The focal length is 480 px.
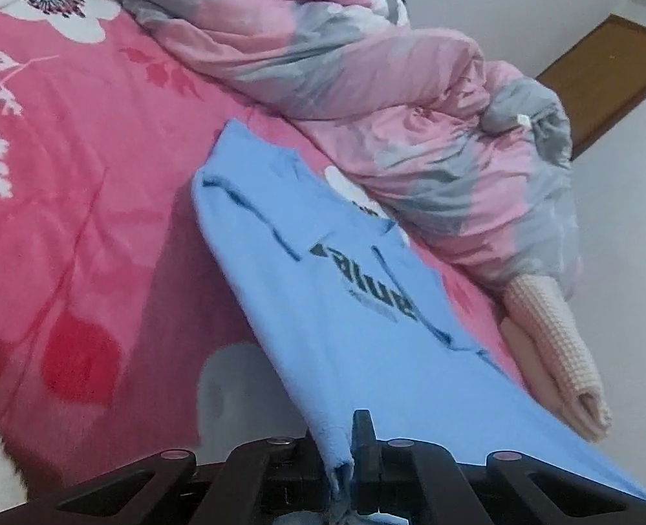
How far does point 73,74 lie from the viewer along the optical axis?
39.6 centimetres

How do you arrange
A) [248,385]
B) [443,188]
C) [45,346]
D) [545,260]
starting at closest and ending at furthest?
[45,346]
[248,385]
[443,188]
[545,260]

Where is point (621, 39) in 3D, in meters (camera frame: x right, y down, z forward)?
(1.711, -1.356, 2.239)

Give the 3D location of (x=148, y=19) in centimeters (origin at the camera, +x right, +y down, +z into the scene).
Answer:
(-24.3, -34.3, 58.8)

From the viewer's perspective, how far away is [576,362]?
73.5cm

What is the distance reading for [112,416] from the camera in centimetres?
23.0

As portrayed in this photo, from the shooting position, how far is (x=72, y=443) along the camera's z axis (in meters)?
0.212

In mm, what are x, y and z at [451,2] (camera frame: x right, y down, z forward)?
(702, -1489, 2411)

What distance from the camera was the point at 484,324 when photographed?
0.836 meters

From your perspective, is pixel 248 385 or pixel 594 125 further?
pixel 594 125

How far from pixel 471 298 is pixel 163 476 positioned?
84.4cm

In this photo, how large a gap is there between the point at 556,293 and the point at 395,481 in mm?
929

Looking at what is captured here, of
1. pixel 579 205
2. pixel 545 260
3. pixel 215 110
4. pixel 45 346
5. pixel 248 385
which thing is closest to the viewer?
pixel 45 346

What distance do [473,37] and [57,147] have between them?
9.088 feet

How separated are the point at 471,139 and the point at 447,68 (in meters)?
0.149

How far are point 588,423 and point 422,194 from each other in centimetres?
51.3

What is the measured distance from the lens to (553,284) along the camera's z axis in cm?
93.1

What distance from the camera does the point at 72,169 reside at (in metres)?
0.303

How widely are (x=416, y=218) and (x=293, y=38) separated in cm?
36.4

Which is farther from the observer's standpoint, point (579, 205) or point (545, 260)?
point (579, 205)

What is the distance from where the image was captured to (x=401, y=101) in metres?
0.818

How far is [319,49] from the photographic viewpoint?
675mm

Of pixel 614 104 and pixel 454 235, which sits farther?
pixel 614 104
